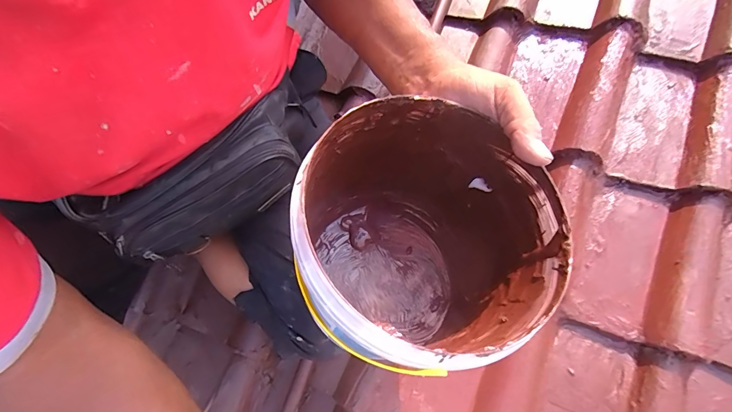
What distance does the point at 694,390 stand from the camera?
51.2cm

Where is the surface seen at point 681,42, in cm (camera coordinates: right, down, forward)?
(54.5, -28.2, 63.9)

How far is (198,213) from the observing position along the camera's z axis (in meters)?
0.349

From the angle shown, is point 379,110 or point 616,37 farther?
point 616,37

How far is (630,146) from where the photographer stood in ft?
1.979

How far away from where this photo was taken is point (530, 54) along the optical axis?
0.672 m

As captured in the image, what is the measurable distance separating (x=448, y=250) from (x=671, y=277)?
1.113 feet

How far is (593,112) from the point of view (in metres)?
0.581

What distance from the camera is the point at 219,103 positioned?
271 mm

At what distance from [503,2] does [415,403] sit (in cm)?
68.4

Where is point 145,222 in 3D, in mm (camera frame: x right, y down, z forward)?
(-204, 15, 342)

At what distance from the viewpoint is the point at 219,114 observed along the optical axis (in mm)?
279

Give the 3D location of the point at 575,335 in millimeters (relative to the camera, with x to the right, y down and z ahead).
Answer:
(307, 190, 542)

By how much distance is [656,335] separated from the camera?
501mm

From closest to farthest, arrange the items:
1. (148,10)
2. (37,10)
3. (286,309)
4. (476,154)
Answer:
(37,10), (148,10), (476,154), (286,309)

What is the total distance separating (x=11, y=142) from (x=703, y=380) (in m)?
0.780

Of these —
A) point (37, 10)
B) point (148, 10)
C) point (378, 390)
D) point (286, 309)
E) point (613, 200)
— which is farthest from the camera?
point (613, 200)

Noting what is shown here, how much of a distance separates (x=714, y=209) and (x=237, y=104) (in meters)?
0.668

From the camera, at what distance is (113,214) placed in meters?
0.321

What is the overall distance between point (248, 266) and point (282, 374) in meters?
0.215

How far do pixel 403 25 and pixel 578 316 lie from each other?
470mm

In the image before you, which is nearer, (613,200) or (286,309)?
(286,309)
